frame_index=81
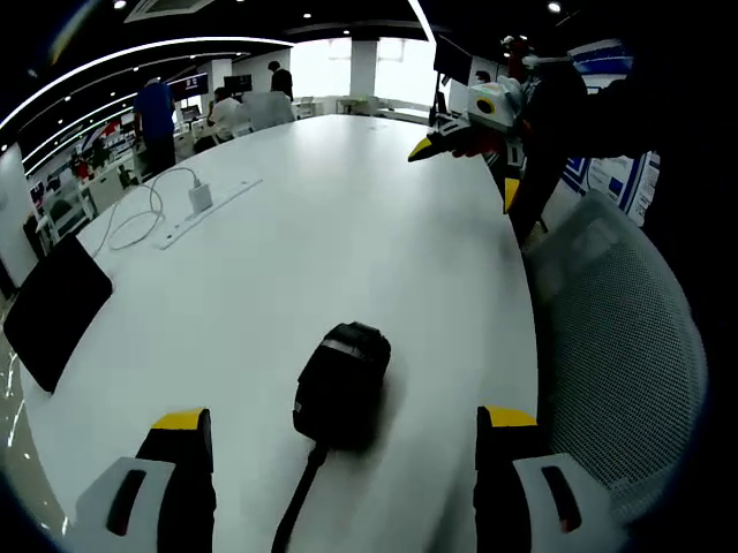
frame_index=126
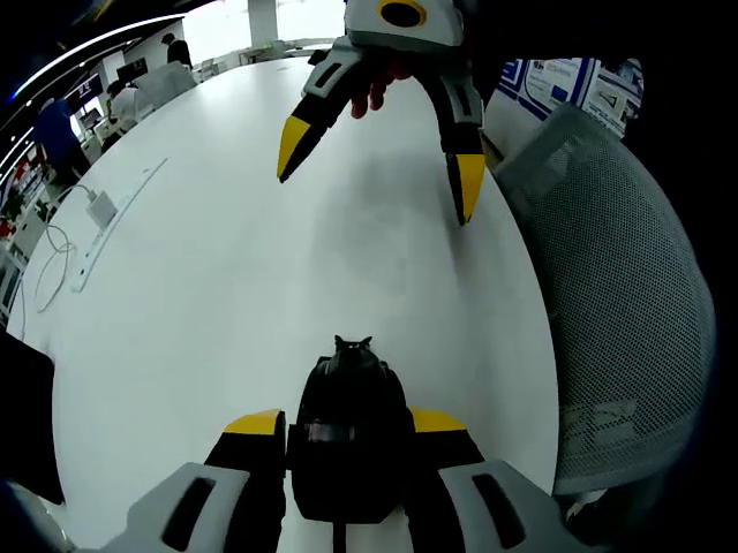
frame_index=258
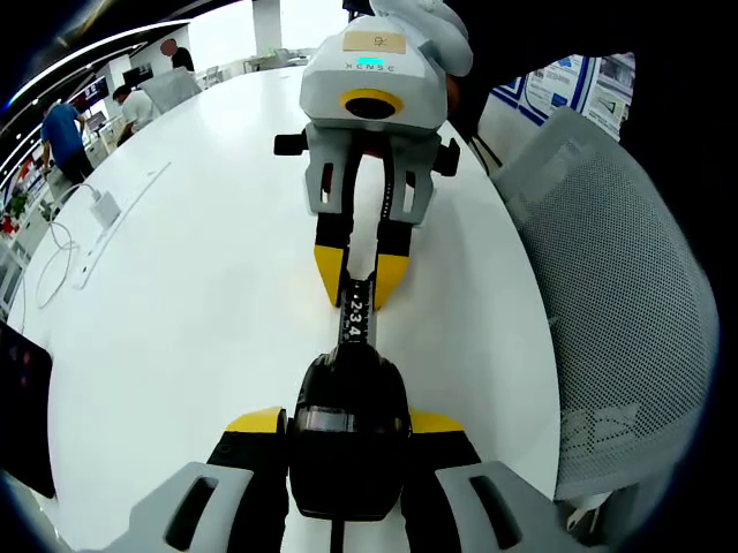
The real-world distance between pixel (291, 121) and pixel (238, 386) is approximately 48.5 centimetres.
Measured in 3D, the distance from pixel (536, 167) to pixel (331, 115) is 32.9 centimetres.
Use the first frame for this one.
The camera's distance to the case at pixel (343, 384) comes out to 12.8 centimetres.
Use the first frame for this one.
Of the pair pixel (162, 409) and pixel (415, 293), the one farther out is pixel (415, 293).
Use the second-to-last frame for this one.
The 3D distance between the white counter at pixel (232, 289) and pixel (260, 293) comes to 2.7 centimetres.
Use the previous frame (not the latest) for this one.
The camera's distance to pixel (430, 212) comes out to 24.7 centimetres.
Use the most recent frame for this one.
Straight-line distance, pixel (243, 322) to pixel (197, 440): 10.4 centimetres.
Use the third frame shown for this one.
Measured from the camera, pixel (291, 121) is 39.9 centimetres away.
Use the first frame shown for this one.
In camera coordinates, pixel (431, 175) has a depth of 58.4 centimetres.
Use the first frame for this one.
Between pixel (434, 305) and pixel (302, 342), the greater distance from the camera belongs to pixel (434, 305).
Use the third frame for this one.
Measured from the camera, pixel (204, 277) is 20.0 centimetres away.
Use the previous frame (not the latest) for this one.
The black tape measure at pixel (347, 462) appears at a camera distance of 6.7 centimetres.
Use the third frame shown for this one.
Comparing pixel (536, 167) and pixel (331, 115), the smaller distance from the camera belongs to pixel (331, 115).
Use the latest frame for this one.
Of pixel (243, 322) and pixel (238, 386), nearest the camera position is pixel (238, 386).
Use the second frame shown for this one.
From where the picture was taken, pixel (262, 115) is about 38.5 centimetres away.
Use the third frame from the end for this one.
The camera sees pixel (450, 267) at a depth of 32.2 centimetres.
